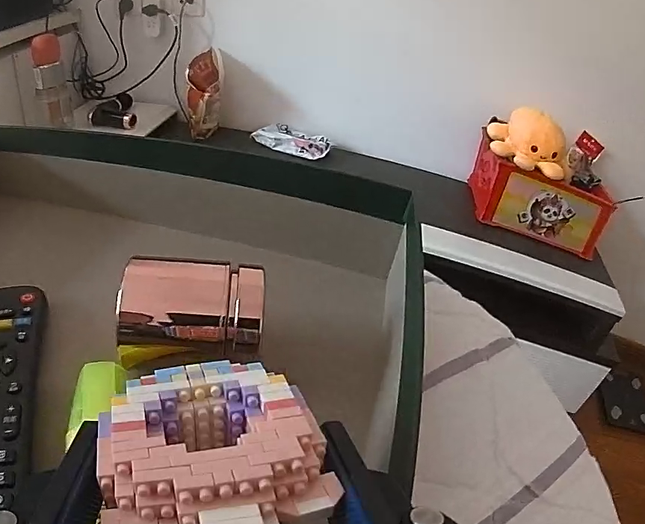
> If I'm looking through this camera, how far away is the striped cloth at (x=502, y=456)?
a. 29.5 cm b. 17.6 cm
b.
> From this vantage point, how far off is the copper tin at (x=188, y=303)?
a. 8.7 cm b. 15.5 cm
b.
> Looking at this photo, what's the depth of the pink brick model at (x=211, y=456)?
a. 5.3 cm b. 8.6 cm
b.
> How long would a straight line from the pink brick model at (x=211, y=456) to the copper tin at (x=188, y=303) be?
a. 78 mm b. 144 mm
a.
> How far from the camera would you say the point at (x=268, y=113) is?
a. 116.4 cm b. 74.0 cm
a.
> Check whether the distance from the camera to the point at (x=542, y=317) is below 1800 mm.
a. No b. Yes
b.
